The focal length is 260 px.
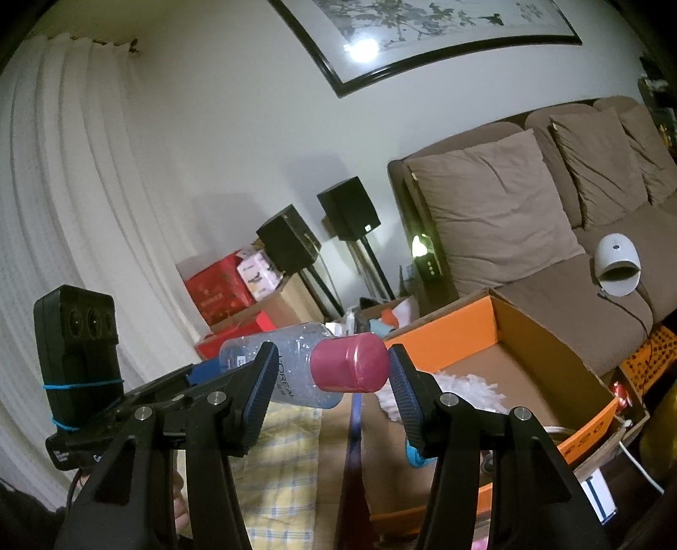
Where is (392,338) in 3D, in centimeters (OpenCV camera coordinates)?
(10.0, 9.6, 42.0)

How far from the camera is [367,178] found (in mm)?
1098

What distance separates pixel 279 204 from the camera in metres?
1.21

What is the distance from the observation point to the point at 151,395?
5.44 inches

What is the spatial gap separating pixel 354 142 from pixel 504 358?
102.9 centimetres

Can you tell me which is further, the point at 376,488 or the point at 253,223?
the point at 253,223

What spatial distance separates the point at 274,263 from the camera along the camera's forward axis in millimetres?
1056

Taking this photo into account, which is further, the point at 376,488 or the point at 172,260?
the point at 172,260

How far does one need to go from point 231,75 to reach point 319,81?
472mm

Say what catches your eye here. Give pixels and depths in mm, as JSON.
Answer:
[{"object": "box", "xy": [448, 334], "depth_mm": 402}, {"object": "pink cap", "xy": [349, 366], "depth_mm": 106}, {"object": "bottle", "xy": [292, 342], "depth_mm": 136}]

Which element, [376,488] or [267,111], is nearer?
[376,488]

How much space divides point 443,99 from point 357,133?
43.8 cm

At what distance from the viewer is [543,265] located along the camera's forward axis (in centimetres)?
65.0

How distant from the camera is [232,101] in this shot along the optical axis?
3.305 ft

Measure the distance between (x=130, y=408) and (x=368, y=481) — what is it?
202 mm

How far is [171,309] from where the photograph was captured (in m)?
0.86

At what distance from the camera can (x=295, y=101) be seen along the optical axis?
0.99 m

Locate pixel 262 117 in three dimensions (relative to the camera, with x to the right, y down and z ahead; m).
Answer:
(-0.331, -0.776, 1.038)
